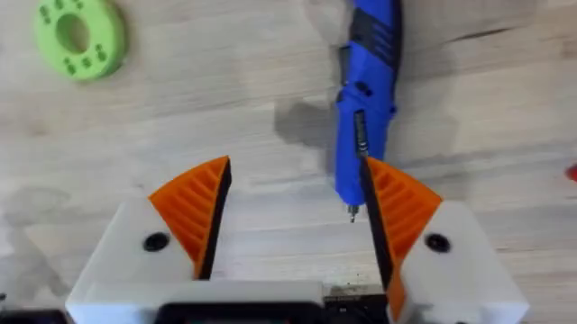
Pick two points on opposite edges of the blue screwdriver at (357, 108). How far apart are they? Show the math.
True span: about 5.3 cm
Edge pixels: (337, 107), (395, 112)
Span in the image = sqrt((395 - 337)^2 + (112 - 107)^2) = 58 px
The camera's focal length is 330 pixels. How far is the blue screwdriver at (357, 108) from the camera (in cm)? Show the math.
Depth = focal length * true span / span in the image = 330 * 5.3 / 58 = 30.2 cm
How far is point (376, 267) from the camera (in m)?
0.382
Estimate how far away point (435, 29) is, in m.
0.302
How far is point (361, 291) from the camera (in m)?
0.394
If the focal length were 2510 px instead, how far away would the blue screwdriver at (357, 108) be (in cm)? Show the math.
Depth = focal length * true span / span in the image = 2510 * 5.3 / 58 = 229.4 cm
